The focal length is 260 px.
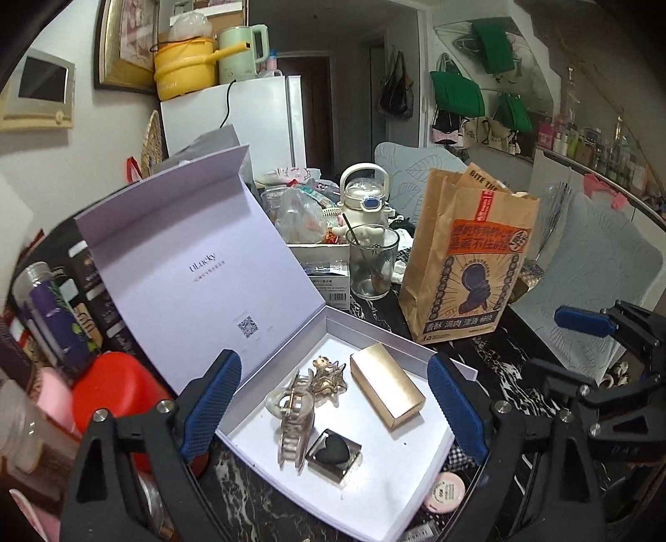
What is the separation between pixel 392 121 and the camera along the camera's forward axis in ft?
6.55

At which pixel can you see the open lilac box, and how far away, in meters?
(387, 342), 0.320 meters

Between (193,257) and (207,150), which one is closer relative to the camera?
(193,257)

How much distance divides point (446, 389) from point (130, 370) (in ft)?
0.76

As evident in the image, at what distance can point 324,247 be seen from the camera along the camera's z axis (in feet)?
1.27

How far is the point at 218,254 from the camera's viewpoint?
27.6cm

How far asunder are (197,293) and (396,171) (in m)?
0.75

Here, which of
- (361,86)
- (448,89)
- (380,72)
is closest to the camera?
(448,89)

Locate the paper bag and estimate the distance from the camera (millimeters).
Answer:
(466, 267), 284 millimeters

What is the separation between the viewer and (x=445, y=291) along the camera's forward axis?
30.1cm

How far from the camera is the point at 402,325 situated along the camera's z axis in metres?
0.40

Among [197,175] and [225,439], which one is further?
[197,175]

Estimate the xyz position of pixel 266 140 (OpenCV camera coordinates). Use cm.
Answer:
(-23.4, -50.8, 79.7)

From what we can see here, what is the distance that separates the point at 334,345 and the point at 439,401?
0.28 m

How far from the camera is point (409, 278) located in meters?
0.37

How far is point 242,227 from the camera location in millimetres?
303

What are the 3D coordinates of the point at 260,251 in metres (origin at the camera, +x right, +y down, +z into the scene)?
(-0.089, -0.039, 0.311)

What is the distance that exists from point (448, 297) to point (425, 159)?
0.58 m

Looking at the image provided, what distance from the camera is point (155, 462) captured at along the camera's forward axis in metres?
0.04
